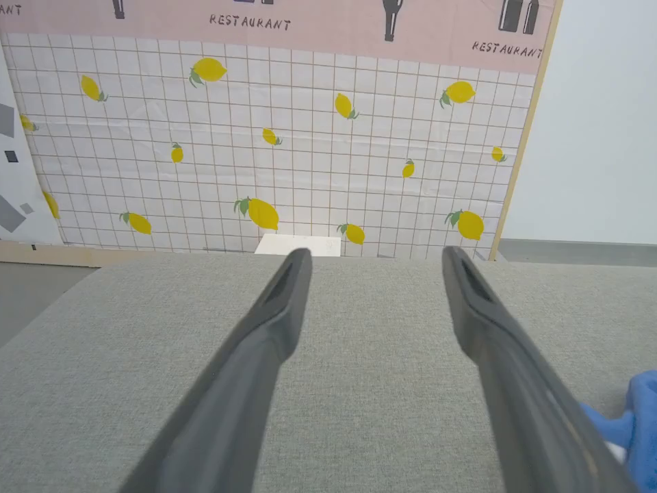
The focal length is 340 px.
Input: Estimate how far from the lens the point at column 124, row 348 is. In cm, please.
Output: Approx. 30.3 cm.
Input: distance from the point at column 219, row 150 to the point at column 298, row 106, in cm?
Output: Approx. 22.1 cm.
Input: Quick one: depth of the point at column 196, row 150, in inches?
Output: Approx. 33.0 in.
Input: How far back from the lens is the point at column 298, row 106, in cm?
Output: Approx. 77.8 cm.
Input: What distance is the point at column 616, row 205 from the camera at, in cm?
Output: Approx. 103.1 cm.
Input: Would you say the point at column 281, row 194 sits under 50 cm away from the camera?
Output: Nope.
